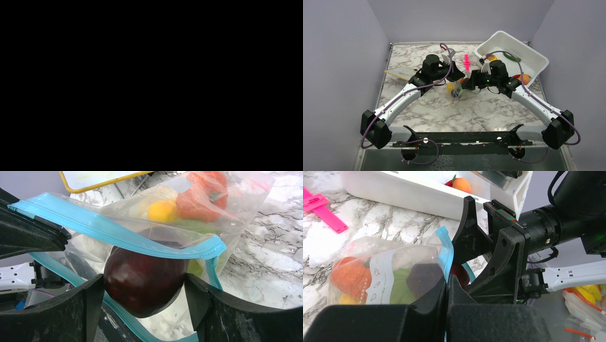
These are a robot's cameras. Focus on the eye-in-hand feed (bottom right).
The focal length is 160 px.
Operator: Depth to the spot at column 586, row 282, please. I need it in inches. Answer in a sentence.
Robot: The range from the camera to the spot at column 586, row 282 is 15.3 in.
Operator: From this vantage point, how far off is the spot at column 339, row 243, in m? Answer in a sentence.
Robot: In camera coordinates, the spot at column 339, row 243 has a depth of 0.340 m.
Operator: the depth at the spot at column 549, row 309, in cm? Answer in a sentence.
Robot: In this image, the depth of the spot at column 549, row 309 is roughly 65.8 cm.
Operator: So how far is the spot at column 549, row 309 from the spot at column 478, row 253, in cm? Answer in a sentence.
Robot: The 3D distance between the spot at column 549, row 309 and the spot at column 478, row 253 comes to 58.8 cm.
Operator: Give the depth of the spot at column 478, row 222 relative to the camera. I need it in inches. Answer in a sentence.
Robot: The depth of the spot at column 478, row 222 is 24.0 in.
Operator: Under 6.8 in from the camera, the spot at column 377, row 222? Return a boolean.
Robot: False
